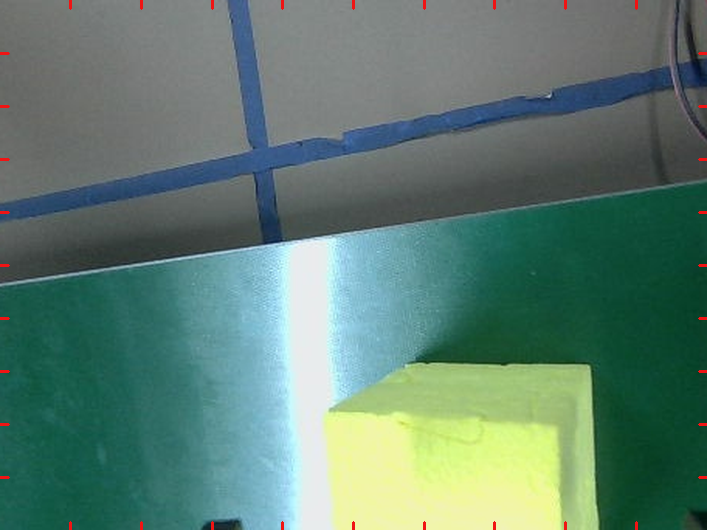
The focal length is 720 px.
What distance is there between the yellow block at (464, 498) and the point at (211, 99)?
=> 23 centimeters
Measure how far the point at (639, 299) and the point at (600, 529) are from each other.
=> 7 centimeters
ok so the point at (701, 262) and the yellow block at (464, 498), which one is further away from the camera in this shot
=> the point at (701, 262)
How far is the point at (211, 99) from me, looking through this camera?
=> 33 centimeters
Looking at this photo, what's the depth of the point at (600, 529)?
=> 21 centimeters
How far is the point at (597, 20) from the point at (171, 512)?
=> 24 centimeters
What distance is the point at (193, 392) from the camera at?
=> 26 centimeters
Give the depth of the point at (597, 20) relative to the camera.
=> 26 centimeters
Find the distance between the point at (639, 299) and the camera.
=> 20 centimeters
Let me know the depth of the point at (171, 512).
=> 27 centimeters
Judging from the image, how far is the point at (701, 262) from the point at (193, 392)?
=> 18 centimeters
